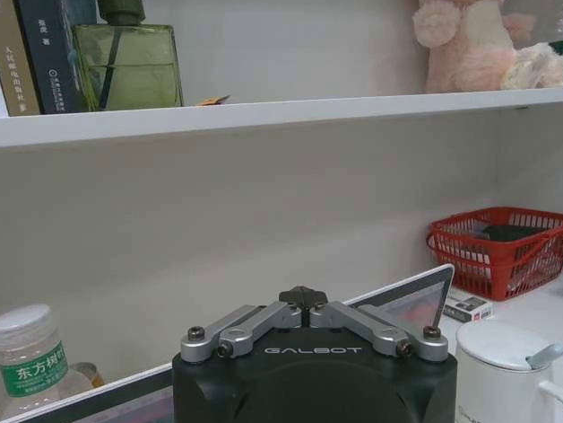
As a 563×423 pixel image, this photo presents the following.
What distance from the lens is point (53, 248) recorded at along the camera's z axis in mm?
440

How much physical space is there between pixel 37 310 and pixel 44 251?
199 millimetres

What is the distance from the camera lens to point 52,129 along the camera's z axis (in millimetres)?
226

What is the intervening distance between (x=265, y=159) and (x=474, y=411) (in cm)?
40.4

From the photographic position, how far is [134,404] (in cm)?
17.4

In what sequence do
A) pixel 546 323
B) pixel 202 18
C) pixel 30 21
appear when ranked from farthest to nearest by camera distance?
1. pixel 546 323
2. pixel 202 18
3. pixel 30 21

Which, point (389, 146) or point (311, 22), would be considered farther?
point (389, 146)

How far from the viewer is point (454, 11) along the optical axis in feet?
1.708

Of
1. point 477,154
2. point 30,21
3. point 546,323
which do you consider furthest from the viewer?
point 477,154

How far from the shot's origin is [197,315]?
534mm

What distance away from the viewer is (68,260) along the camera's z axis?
0.449 metres

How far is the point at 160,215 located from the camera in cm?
49.0

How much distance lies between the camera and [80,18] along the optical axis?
33.9 centimetres

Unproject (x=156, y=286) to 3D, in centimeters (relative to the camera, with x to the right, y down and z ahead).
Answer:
(-17.8, 10.7, 50.2)

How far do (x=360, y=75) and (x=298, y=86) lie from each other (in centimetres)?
12.1

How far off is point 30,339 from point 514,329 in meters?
0.443

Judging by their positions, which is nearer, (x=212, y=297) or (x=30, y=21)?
(x=30, y=21)

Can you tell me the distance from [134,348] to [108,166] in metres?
0.258

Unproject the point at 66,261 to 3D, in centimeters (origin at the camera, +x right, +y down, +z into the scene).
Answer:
(-27.3, 6.4, 44.9)

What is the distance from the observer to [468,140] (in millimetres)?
734

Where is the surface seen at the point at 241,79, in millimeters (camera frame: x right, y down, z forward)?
(-57, -189, 510)

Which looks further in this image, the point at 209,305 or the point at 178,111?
the point at 209,305

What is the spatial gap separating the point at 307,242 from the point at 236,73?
0.943 feet
